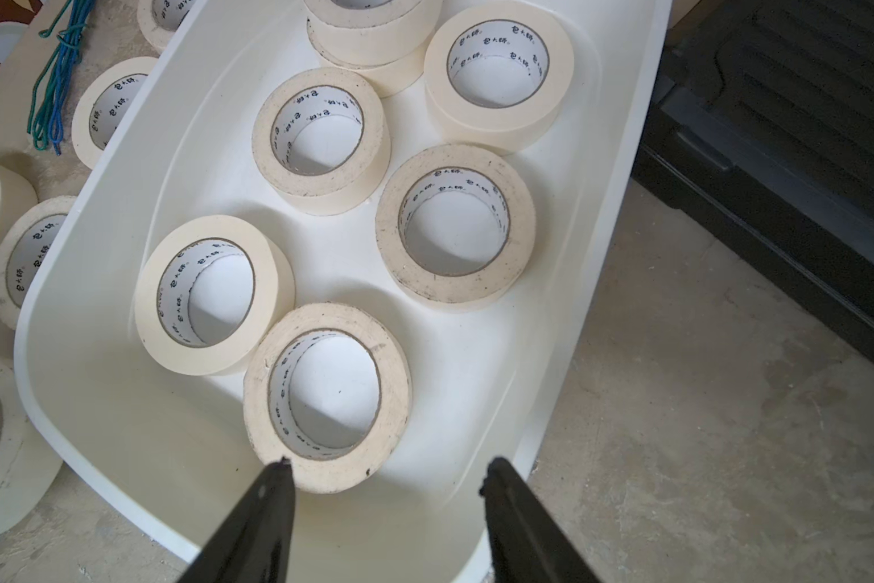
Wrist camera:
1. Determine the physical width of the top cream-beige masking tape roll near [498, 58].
0.114 metres
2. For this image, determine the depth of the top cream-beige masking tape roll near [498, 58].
0.352 metres
